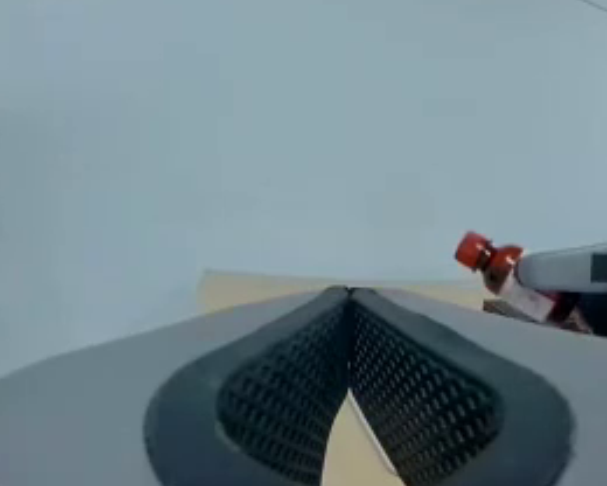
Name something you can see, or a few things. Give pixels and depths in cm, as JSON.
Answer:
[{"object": "bottle", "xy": [498, 267], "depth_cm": 26.9}]

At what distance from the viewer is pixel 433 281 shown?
4.182 ft

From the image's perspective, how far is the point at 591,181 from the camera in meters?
1.350

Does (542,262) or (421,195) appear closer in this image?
(542,262)

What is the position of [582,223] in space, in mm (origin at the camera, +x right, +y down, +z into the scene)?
(1277, -3, 1381)

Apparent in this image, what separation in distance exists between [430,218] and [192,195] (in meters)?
0.820

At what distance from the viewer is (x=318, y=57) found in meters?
1.065

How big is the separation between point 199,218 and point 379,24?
92.0cm

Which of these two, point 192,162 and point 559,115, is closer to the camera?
point 192,162

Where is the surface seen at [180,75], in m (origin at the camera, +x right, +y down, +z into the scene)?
(-0.410, -0.508, 1.021)

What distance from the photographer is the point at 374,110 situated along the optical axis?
1.131 m

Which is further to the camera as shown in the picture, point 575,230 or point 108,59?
point 575,230

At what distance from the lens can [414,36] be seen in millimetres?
1092

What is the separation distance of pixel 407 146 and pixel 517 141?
51.2 centimetres

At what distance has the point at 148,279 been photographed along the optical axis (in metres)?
1.145

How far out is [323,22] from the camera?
1.040 meters

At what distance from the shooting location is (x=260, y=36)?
3.357ft

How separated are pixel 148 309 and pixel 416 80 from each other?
120.9 cm
